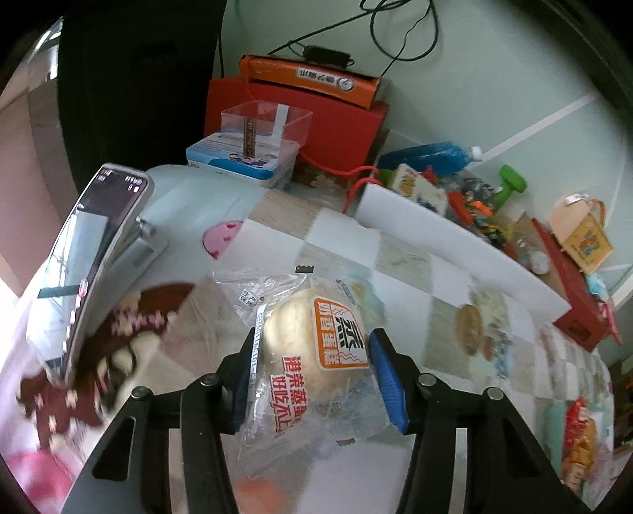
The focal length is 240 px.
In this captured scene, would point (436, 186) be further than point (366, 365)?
Yes

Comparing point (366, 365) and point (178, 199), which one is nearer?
point (366, 365)

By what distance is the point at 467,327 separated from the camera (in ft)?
0.64

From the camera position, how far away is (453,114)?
0.38 metres

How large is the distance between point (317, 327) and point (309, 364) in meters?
0.01

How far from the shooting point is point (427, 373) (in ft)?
0.24

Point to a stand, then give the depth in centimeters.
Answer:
(137, 256), 16.3 centimeters

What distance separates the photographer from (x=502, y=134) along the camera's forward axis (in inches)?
13.86

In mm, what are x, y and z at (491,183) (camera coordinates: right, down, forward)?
(423, -212, 440)

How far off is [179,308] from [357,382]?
4.98 inches

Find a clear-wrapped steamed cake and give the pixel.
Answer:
[309, 348]

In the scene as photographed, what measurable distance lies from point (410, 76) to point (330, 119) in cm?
25.1

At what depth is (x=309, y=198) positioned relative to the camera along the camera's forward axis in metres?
0.38

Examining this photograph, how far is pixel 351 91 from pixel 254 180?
197mm

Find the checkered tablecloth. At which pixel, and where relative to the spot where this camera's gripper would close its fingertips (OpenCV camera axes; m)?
[396,253], offset (0.077, -0.052, 0.092)

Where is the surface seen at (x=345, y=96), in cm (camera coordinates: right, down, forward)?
(4.4, -26.0, 28.9)

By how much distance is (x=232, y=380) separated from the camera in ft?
0.24

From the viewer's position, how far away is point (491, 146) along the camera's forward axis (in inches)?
15.14

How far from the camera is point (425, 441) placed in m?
0.05

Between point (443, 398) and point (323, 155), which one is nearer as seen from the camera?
point (443, 398)
